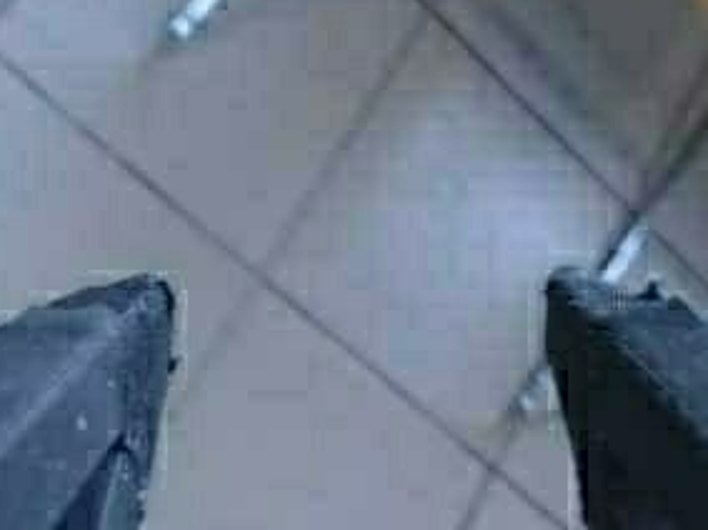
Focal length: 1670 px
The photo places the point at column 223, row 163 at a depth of 127 cm.
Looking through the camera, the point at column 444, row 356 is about 135 cm away.
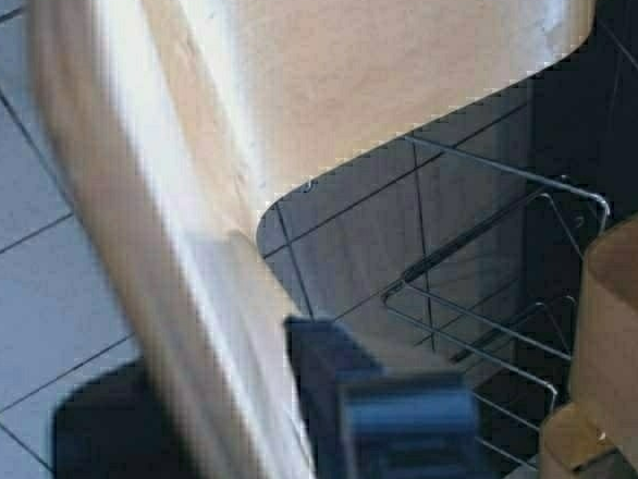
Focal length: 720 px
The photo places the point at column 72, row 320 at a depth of 108 cm.
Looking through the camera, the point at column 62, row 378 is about 113 cm away.
